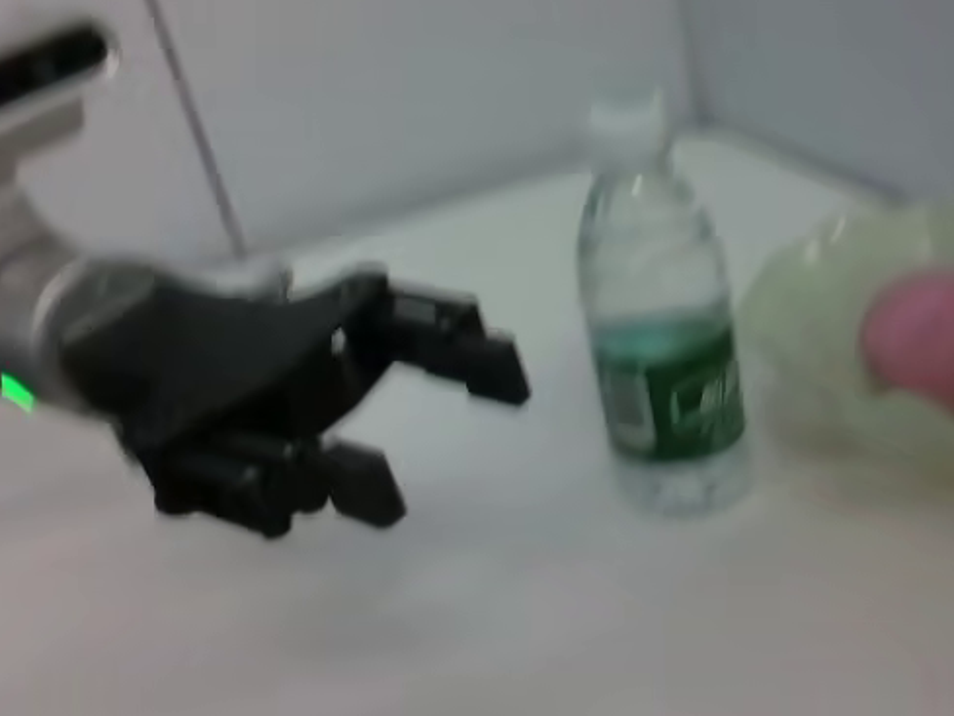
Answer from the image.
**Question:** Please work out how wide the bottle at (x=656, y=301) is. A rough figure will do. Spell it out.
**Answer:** Fifty-eight millimetres.

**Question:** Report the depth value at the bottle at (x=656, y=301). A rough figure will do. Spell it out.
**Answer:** Four hundred sixty millimetres.

